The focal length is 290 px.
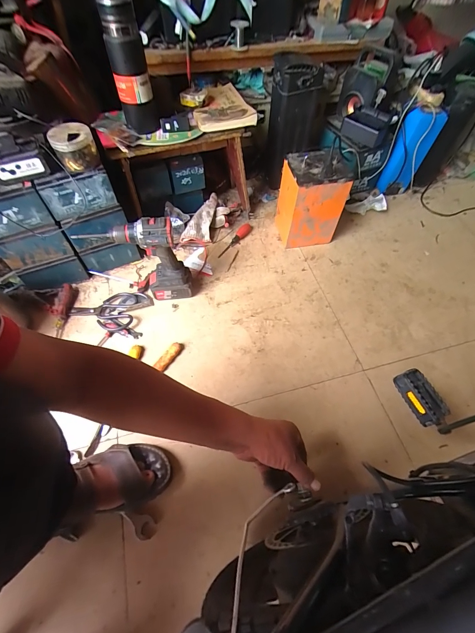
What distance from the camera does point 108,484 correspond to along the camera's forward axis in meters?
0.534

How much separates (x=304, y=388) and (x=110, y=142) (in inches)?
29.52

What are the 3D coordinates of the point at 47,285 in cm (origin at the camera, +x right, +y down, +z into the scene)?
(-52.8, -8.5, 81.6)

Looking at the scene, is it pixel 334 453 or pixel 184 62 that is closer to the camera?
pixel 334 453

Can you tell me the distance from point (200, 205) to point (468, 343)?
0.897 metres

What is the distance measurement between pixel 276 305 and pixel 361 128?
0.642 metres

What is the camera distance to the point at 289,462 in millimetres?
415

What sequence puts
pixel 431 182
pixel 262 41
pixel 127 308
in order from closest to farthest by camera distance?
1. pixel 127 308
2. pixel 262 41
3. pixel 431 182

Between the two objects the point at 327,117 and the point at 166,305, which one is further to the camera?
the point at 327,117

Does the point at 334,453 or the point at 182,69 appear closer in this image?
the point at 334,453

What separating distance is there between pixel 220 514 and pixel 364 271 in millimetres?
761

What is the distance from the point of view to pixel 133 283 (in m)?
0.849

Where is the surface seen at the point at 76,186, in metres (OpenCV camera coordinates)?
(-0.365, -0.295, 0.664)

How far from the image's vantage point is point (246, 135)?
2.651 feet

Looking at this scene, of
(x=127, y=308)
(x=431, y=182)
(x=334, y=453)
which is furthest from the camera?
(x=431, y=182)

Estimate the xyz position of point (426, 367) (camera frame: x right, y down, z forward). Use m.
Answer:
(0.484, 0.129, 0.750)

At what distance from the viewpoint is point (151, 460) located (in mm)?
597

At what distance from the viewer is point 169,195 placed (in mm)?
945

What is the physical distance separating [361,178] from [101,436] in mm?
1131

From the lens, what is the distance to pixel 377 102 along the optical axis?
904 mm

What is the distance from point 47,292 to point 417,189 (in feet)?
4.322

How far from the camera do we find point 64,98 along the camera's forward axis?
0.731 meters

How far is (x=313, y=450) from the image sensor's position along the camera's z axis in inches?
25.18
